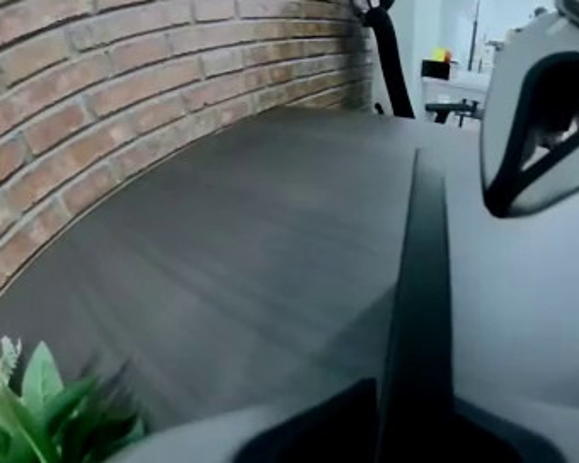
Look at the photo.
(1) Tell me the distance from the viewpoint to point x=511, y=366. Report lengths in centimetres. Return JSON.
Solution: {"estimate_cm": 11}
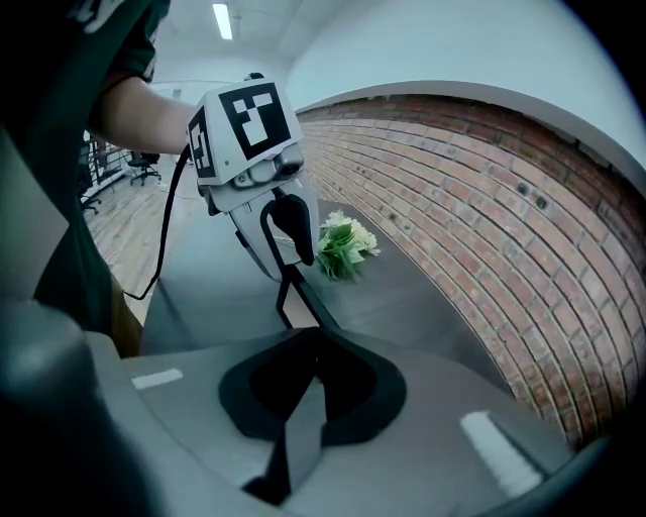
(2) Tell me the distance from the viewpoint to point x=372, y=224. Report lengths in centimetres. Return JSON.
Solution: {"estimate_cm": 75}
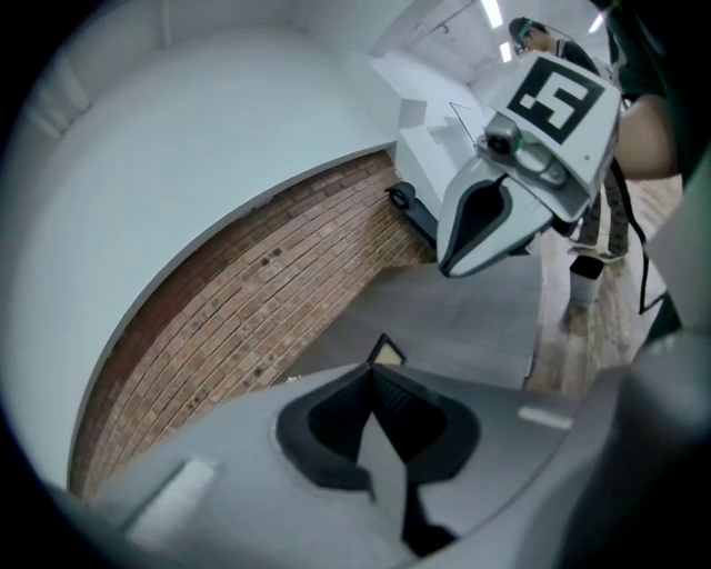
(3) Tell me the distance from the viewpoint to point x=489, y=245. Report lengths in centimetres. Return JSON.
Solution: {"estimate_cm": 12}
